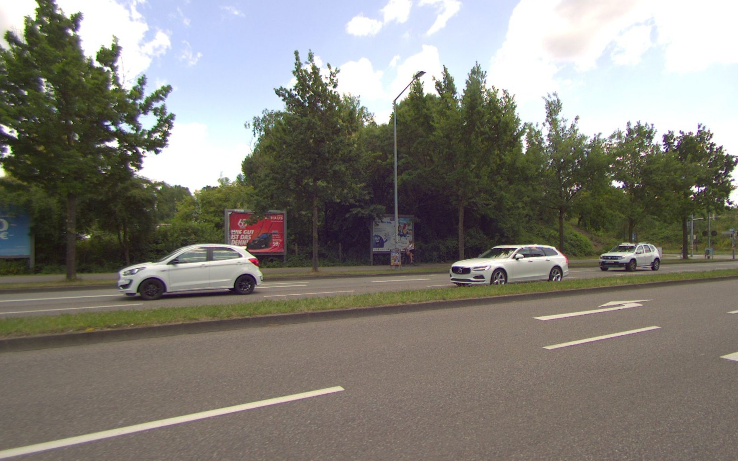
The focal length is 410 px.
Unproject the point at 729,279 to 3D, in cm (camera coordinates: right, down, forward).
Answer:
(1303, 171, 1456)

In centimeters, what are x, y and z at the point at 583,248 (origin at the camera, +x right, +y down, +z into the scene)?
(2249, 186, 4236)

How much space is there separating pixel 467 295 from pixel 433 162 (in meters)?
19.4

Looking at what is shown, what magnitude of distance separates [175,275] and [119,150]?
8.07m

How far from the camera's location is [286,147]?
63.0 ft

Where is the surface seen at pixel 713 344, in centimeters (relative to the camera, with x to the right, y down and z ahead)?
(489, 156, 570)

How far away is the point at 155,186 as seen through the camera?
22.1 meters

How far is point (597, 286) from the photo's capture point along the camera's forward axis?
458 inches

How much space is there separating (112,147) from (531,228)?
38915 mm

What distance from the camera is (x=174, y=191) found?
2317 centimetres

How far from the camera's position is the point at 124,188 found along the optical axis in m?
21.0

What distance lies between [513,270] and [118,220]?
825 inches

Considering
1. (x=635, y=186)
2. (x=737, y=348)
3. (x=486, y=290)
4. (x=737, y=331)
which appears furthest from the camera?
(x=635, y=186)

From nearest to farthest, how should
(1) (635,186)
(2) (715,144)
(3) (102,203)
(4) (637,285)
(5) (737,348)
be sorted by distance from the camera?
(5) (737,348) → (4) (637,285) → (3) (102,203) → (1) (635,186) → (2) (715,144)

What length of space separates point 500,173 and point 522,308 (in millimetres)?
19721

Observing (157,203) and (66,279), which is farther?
(157,203)

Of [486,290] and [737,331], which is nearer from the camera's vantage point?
[737,331]

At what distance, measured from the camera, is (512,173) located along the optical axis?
2552 cm

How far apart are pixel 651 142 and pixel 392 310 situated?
3471 cm

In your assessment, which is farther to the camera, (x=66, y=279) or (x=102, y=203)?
(x=102, y=203)

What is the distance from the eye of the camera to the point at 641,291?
432 inches

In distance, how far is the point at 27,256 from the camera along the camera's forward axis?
21.3 metres

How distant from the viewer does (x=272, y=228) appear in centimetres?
2688
